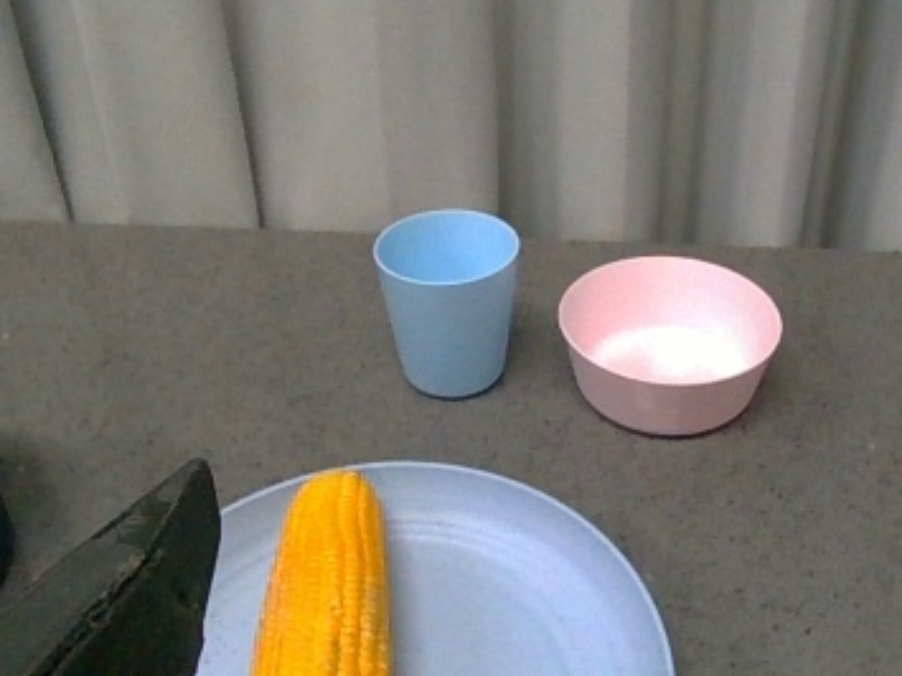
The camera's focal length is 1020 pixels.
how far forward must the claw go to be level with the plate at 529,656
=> Roughly 19.7 cm.
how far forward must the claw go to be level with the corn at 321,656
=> Roughly 16.5 cm.
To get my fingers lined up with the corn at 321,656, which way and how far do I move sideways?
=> Probably 8.3 cm to the left.
